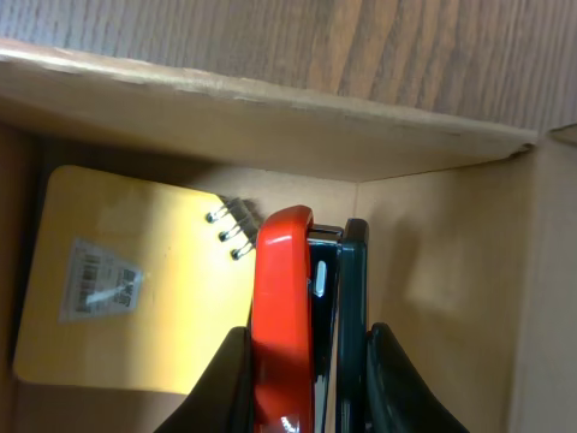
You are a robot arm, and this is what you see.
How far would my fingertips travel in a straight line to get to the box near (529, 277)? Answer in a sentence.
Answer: Measured at the fingertips, my distance to the box is 5.6 centimeters.
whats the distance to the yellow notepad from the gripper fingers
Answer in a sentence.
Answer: Distance from the claw tips to the yellow notepad is estimated at 8.2 centimeters.
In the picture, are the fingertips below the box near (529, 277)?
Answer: Yes.
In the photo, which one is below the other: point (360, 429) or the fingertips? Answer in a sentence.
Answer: In the photo, point (360, 429) is below the fingertips.
